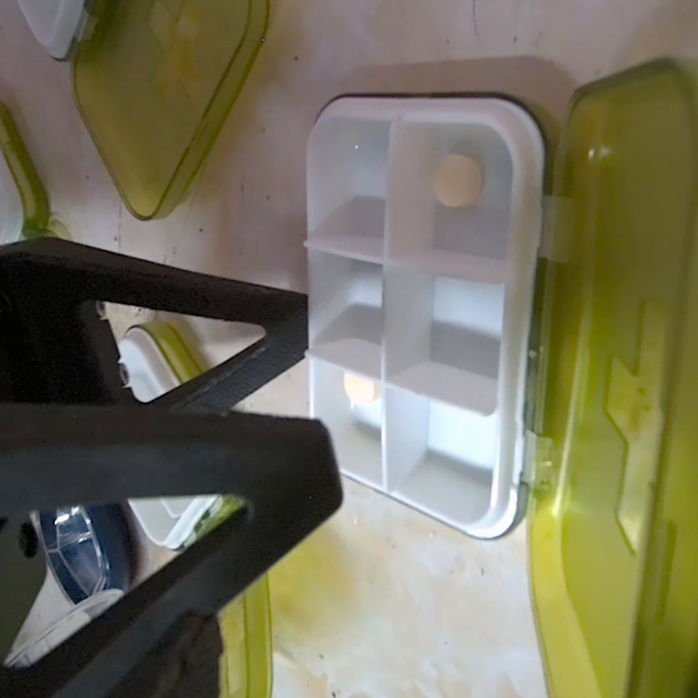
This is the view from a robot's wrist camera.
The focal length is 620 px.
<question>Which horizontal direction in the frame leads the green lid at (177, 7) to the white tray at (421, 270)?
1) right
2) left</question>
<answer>1</answer>
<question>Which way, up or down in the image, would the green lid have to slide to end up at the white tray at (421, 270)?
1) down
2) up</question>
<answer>1</answer>
